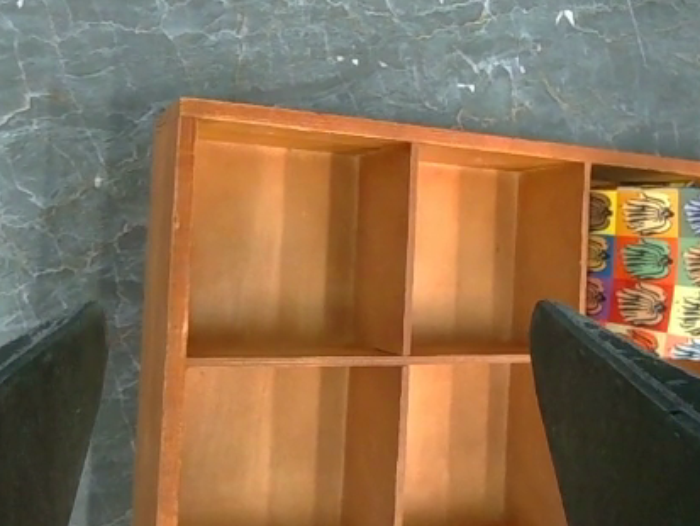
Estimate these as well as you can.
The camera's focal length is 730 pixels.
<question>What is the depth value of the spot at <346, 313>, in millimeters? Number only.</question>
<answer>315</answer>
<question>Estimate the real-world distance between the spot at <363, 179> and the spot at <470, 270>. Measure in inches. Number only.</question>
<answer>2.8</answer>
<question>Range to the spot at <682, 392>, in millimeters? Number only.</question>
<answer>97</answer>
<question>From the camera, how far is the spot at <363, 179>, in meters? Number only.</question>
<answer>0.311</answer>
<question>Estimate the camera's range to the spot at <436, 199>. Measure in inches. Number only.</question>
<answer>13.1</answer>
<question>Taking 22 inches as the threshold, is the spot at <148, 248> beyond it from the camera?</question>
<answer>nope</answer>
